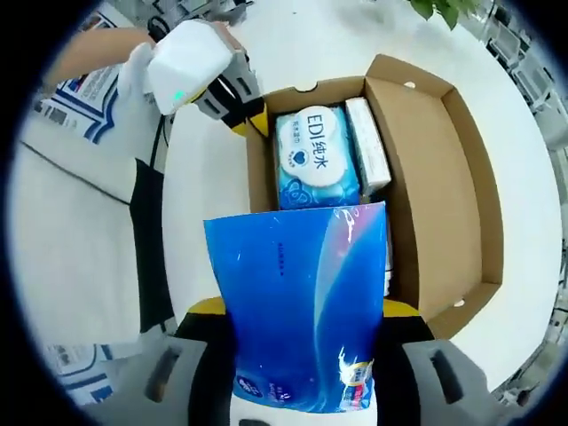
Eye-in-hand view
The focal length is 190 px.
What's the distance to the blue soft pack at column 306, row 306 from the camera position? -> 0.08 m
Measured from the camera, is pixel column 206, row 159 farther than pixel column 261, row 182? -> Yes
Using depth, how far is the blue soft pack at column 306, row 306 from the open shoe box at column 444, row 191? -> 0.19 m
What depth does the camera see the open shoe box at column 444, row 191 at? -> 0.16 m
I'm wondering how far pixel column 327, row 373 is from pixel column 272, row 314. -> 0.04 m
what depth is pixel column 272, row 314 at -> 0.08 m
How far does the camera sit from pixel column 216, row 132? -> 0.31 m
